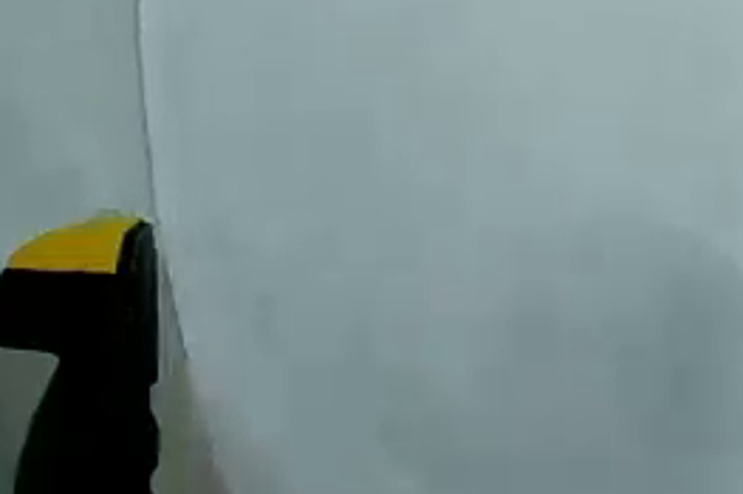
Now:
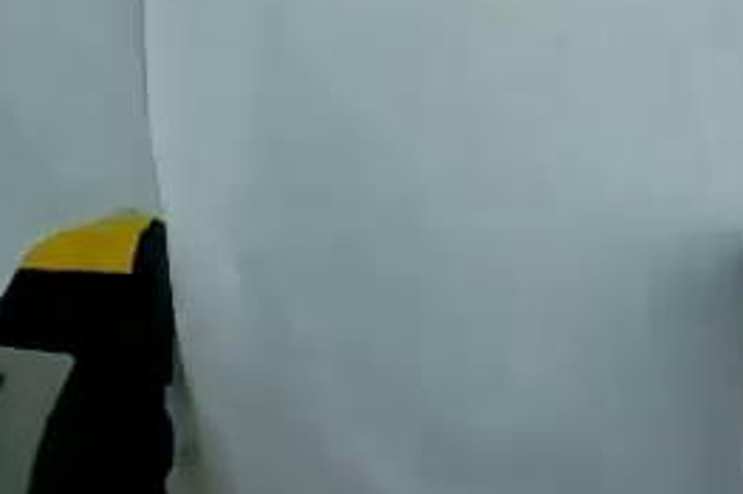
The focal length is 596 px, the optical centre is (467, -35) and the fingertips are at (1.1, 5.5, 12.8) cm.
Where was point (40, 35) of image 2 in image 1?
[15, 21]
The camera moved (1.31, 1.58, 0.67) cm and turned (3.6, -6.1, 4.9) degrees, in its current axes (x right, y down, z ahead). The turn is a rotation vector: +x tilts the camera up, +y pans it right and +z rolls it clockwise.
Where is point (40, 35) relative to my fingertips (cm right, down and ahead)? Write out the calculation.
In image 1: (15, 21)
Lens distortion: too large to triangulate
Estimated depth: about 15.3 cm
Right of the camera: about -13.5 cm
Down from the camera: about 2.2 cm
From the fingertips = (right, down, depth) - fingertips = (-13.5, 2.2, 15.3) - (1.1, 5.5, 12.8) = (-14.6, -3.3, 2.5) cm
Between the fingers? no
